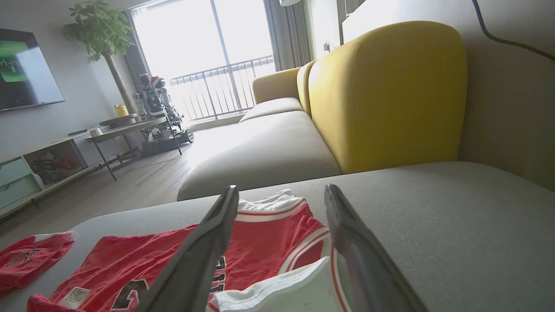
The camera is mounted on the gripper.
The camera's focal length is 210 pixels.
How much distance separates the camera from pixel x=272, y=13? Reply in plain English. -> From the look of it, pixel x=272, y=13 is 3.14 m from the camera.
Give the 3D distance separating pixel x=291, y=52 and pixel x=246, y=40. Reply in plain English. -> The segment joining pixel x=291, y=52 and pixel x=246, y=40 has a length of 0.74 m.
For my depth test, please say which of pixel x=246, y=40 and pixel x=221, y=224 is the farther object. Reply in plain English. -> Of pixel x=246, y=40 and pixel x=221, y=224, the one sitting further away is pixel x=246, y=40.
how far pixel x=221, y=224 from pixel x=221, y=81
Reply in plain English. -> Measured in 3D, the distance from pixel x=221, y=224 to pixel x=221, y=81 is 3.88 m.
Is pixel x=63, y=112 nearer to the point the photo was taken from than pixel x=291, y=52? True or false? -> True
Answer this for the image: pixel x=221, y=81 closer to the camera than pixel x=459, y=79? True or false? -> False
